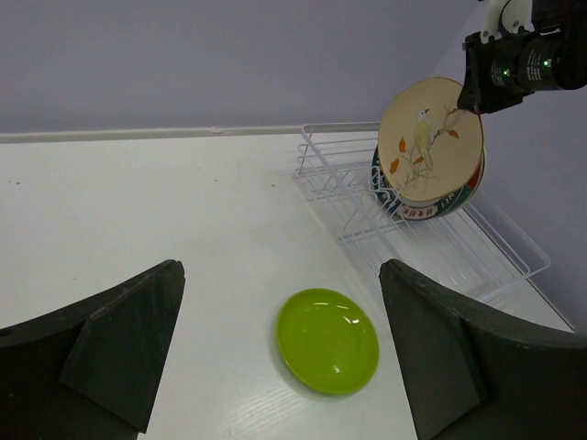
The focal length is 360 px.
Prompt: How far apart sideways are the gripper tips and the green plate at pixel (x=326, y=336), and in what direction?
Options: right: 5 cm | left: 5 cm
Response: right: 5 cm

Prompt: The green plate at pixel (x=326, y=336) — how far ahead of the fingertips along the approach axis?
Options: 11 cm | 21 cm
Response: 11 cm

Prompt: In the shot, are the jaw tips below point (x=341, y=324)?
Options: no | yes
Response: no

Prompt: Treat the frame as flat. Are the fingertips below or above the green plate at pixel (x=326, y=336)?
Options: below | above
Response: above

